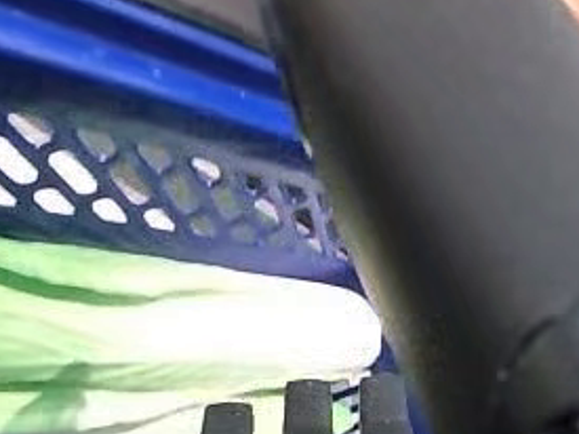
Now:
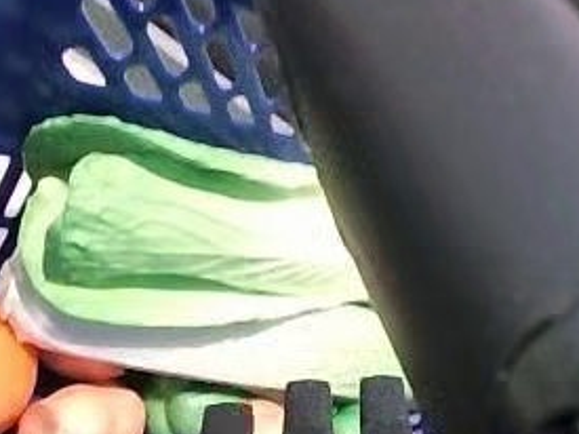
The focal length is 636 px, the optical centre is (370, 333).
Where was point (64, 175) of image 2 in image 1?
out of view
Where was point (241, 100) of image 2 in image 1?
[106, 201]
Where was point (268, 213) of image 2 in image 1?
[130, 318]
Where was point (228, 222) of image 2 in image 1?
[81, 330]
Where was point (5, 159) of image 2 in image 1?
out of view
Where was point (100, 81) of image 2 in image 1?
out of view
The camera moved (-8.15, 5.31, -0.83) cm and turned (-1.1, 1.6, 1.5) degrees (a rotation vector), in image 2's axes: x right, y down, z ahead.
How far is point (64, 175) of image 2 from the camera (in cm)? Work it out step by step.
Match in image 1: out of view, so can't triangulate
Depth: about 30.4 cm
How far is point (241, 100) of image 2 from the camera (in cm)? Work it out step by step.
Match in image 1: (106, 201)
Lens distortion: small
With the camera's turn undone = (106, 201) rotated by (1.1, -1.6, -1.5) degrees = (80, 194)
Disparity in x = 80 - 241 = -161 px
Pixels from centre = 80 - 370 = -290 px
Depth = (focal length * move right - pixels from centre * move ahead) / disparity = (636 * (-8.15) - (-290) * (-0.83)) / (-161) = (-5183.4 - 240.7) / (-161) = -5424.1 / (-161) = 33.7 cm
